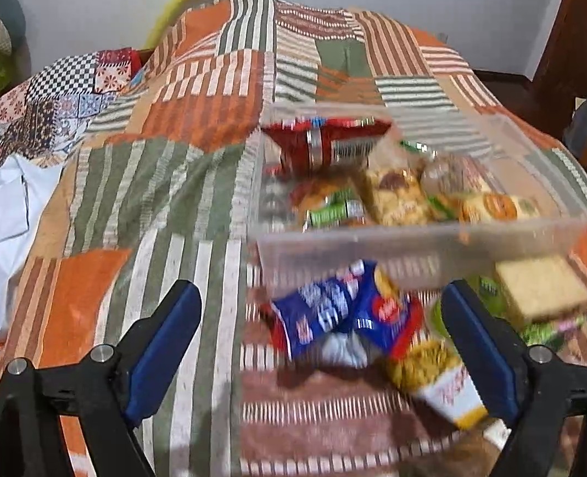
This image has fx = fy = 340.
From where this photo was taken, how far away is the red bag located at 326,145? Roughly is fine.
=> Approximately 23 centimeters.
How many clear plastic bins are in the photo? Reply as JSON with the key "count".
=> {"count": 1}
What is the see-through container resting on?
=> It is resting on a patterned, striped cloth.
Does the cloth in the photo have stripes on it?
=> Yes, it does.
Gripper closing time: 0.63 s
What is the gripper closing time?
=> 0.63 s
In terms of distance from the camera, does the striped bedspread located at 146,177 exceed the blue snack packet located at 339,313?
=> Yes.
